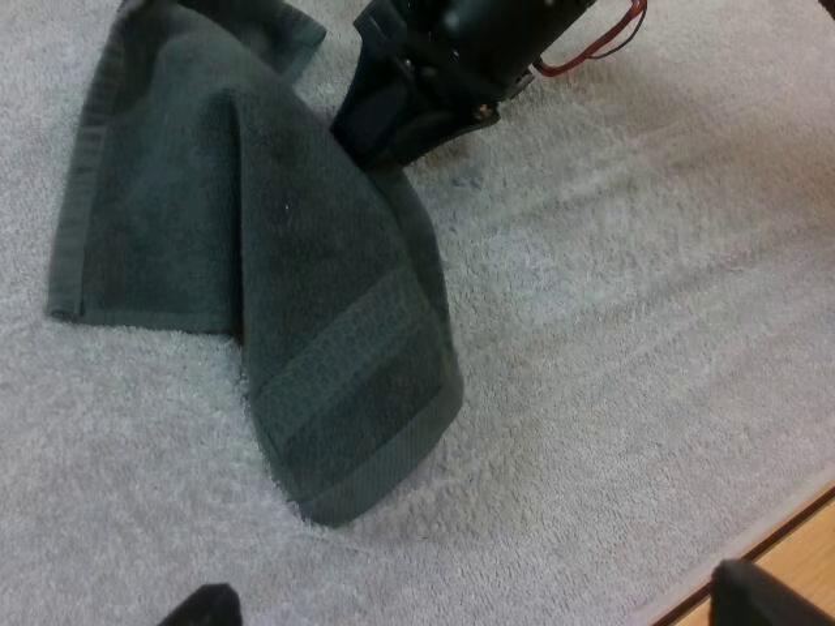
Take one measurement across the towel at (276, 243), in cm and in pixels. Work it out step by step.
Real size ≈ 23.2 cm
Edge pixels: (88, 93), (460, 389)
Apparent size = √((460 - 88)² + (389 - 93)²) = 475 px
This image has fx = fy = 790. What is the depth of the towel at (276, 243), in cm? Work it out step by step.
Depth = focal length × real size / apparent size = 790 × 23.2 / 475 = 38.6 cm
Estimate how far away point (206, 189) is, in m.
0.366
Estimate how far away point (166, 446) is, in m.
0.349
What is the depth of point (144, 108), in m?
0.389
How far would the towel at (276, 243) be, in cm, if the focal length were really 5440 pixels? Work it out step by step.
Depth = focal length × real size / apparent size = 5440 × 23.2 / 475 = 265.7 cm
